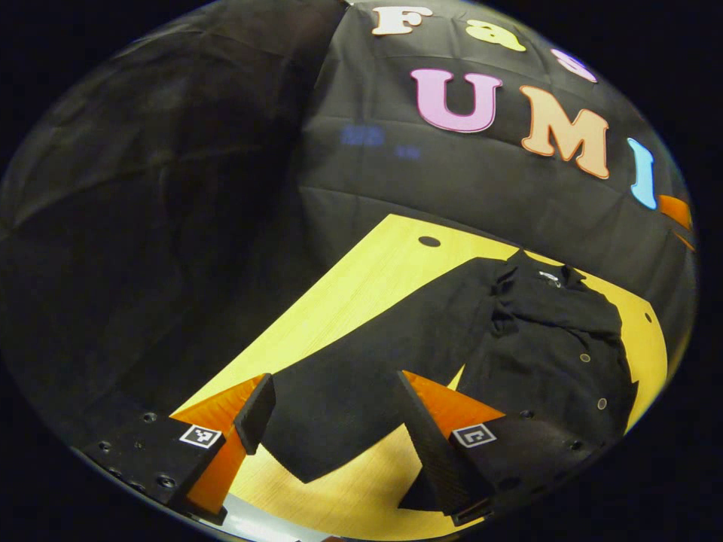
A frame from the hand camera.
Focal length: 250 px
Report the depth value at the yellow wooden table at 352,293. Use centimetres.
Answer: 32 centimetres
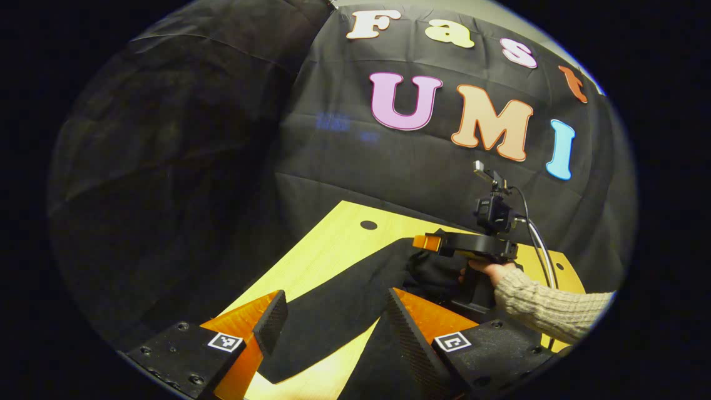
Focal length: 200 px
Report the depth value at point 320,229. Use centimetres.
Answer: 50 centimetres
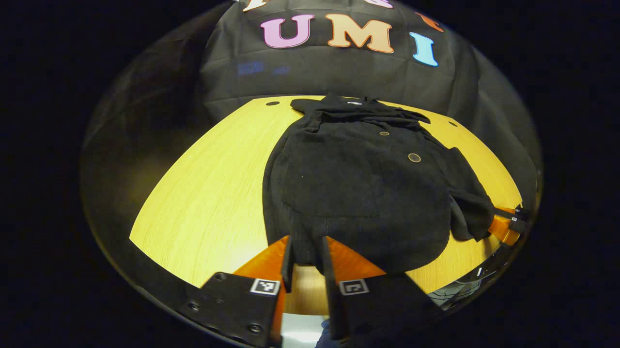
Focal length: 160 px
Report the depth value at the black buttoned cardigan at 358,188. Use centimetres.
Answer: 17 centimetres
